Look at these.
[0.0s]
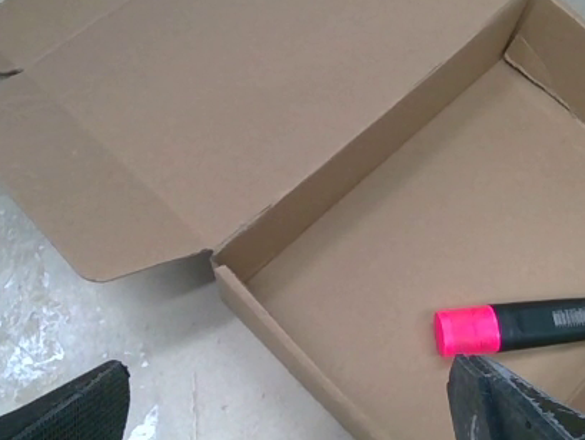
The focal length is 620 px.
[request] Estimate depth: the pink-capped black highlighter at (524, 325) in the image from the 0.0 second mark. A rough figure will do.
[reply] roughly 33cm
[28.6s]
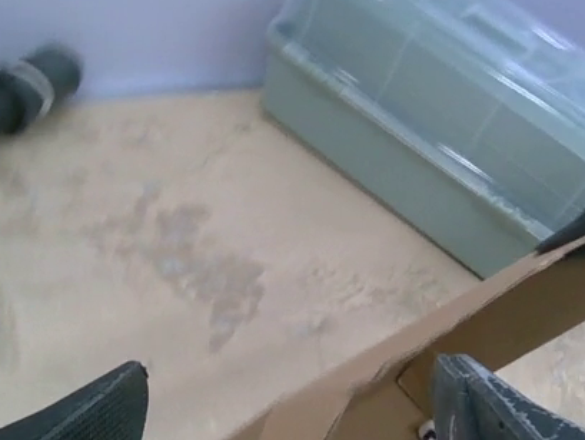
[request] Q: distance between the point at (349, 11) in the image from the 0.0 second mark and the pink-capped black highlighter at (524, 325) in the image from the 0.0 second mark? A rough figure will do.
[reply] roughly 21cm
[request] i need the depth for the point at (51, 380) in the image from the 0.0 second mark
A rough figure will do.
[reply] roughly 33cm
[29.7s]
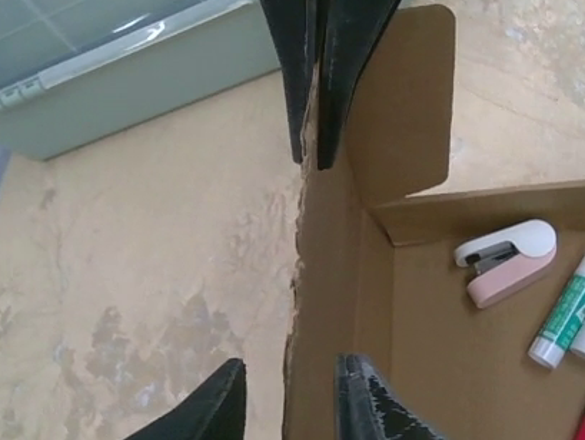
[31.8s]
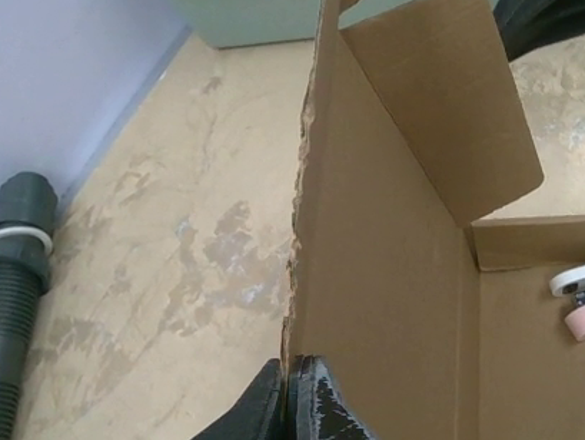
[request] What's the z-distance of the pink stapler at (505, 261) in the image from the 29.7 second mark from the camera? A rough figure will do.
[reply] roughly 39cm
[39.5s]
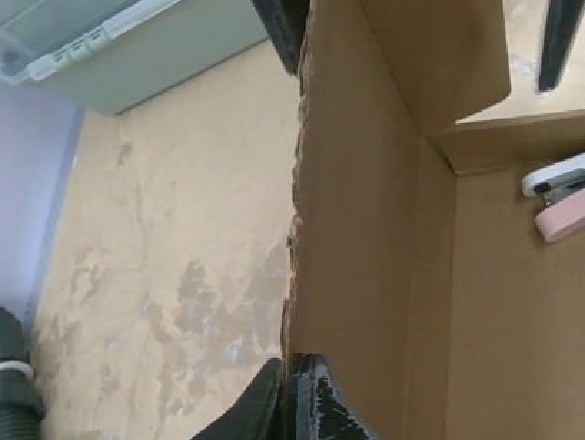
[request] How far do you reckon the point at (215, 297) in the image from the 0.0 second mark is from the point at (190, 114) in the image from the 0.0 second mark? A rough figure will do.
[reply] roughly 10cm
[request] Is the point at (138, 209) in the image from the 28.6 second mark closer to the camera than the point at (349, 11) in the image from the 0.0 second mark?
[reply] no
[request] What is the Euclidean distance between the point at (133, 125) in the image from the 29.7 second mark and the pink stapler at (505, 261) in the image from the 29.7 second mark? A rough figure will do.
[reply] roughly 38cm
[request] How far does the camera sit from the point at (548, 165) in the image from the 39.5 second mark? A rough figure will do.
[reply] roughly 39cm
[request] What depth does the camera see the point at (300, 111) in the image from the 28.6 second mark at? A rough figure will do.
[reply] roughly 73cm
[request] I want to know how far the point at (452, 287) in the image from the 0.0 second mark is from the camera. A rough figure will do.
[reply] roughly 36cm
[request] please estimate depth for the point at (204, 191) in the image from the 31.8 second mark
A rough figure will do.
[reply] roughly 57cm
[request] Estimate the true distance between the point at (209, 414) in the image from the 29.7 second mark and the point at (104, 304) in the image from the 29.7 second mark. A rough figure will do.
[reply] roughly 45cm
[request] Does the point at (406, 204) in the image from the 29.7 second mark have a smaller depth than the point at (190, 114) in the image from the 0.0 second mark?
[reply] no
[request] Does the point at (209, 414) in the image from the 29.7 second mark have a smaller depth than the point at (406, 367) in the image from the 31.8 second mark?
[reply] yes
